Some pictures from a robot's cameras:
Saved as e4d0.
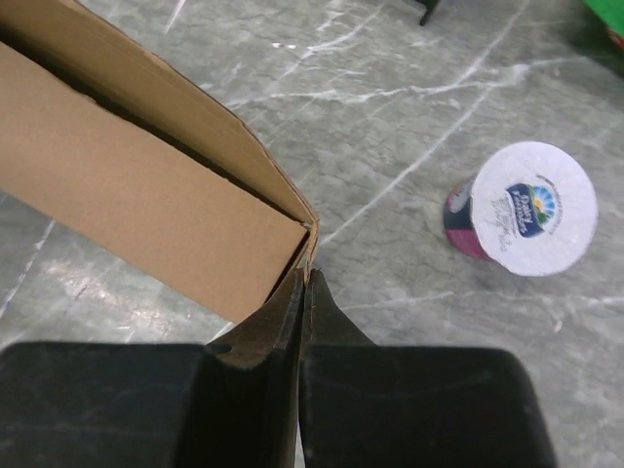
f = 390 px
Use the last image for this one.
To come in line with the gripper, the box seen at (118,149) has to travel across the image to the right.
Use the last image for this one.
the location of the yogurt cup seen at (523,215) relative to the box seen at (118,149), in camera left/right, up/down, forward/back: 0.195 m right, 0.026 m down and 0.046 m forward
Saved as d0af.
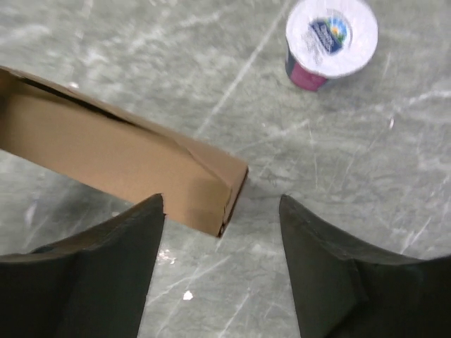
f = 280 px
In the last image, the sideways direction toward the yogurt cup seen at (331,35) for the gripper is right.
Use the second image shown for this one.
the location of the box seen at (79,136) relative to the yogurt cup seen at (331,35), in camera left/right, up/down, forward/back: 0.186 m left, 0.085 m down and 0.032 m back
